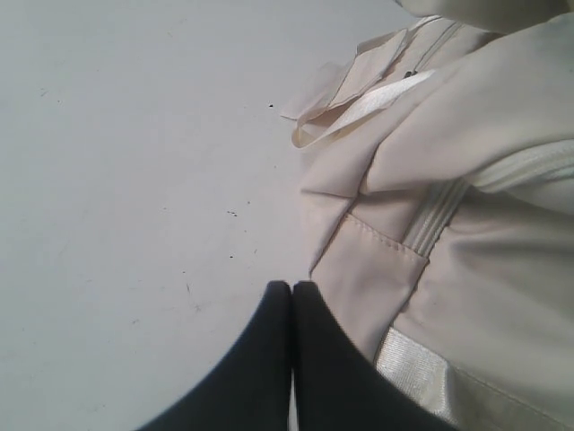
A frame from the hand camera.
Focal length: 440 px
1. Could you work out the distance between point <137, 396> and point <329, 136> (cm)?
19.1 cm
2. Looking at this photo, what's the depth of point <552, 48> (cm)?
14.6 cm
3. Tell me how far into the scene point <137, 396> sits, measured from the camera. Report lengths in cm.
23.0 cm
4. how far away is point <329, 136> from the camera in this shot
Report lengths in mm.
298 mm
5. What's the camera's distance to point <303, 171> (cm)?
36.5 cm
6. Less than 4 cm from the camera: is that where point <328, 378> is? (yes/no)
no
